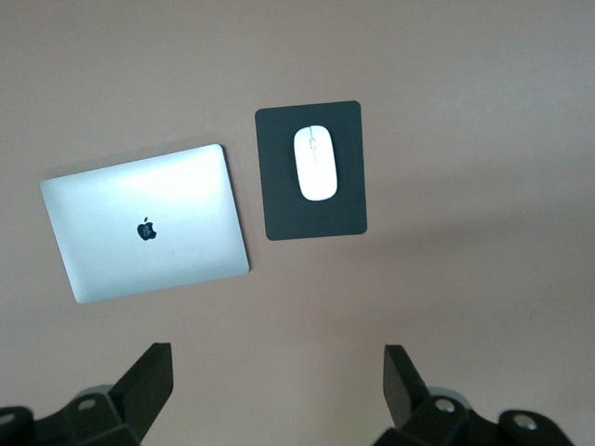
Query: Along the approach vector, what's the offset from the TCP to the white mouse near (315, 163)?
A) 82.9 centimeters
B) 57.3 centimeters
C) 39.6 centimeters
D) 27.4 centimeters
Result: C) 39.6 centimeters
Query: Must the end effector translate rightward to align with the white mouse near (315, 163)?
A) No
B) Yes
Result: B) Yes
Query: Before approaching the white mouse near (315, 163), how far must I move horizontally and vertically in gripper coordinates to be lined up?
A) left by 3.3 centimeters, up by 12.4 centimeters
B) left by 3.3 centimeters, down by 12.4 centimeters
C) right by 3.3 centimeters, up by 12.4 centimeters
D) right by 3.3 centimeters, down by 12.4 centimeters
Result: C) right by 3.3 centimeters, up by 12.4 centimeters
